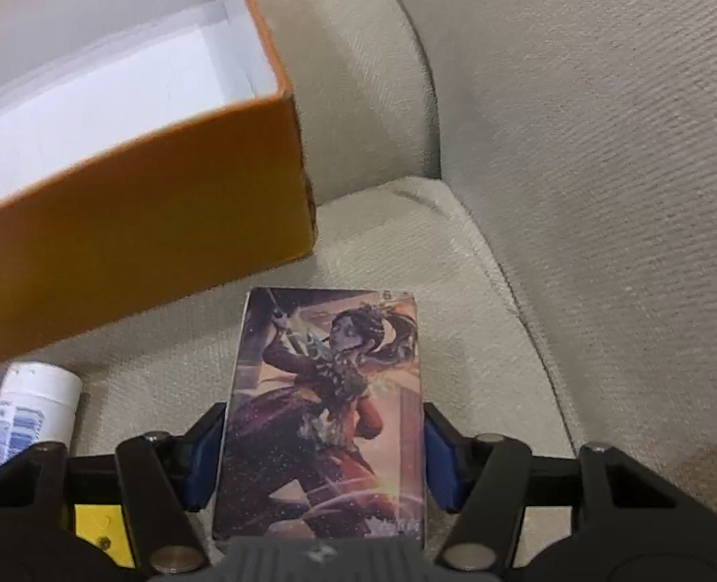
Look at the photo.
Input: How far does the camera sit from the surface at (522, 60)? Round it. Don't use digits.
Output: Twenty centimetres
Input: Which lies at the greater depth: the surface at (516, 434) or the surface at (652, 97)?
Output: The surface at (516, 434)
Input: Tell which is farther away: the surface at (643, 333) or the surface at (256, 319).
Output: The surface at (643, 333)
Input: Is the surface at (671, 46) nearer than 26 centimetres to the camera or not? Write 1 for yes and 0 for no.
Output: 1
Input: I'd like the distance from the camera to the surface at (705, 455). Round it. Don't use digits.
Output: Thirteen centimetres
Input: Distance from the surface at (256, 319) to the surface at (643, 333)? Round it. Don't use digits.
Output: Thirteen centimetres
